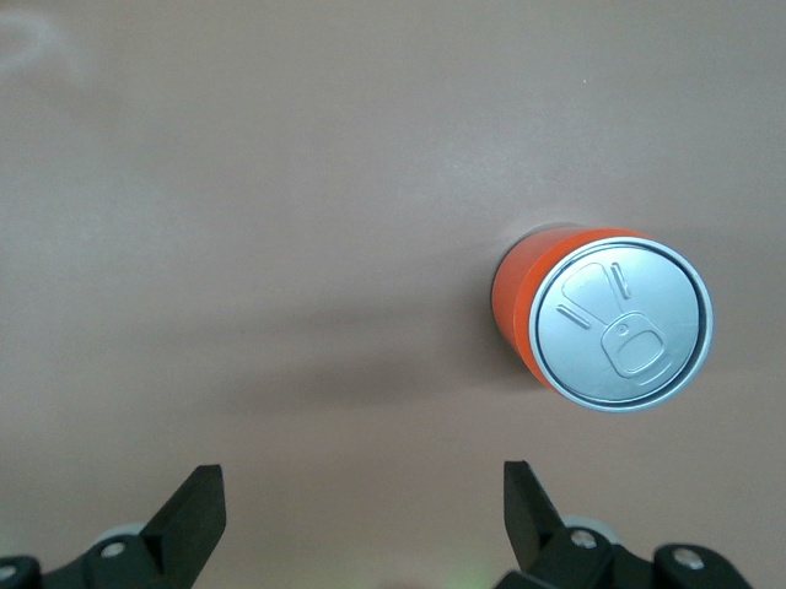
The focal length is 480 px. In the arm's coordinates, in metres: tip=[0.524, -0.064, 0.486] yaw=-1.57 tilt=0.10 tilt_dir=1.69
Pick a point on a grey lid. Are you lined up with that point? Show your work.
Grey lid: pixel (620, 318)
Where the gripper would land: (421, 293)
Gap right in the image ≈ 0.190 m
Gap up in the image ≈ 0.003 m
Image right, in the arm's axes = (cos(yaw), sin(yaw)) = (cos(-1.57), sin(-1.57)) = (0.001, -1.000)
Image up, in the arm's axes = (-sin(yaw), cos(yaw)) = (1.000, 0.001)
Move = gap right × image right + gap up × image up = 0.190 × (0.001, -1.000) + 0.003 × (1.000, 0.001) = (0.003, -0.190) m
New position = tip + move = (0.524, -0.064) + (0.003, -0.190) = (0.527, -0.254) m
Length of the move = √(0.003² + (-0.190)²) = 0.190 m
Lined up (within 0.02 m)? 0.190 ≥ 0.02, so no
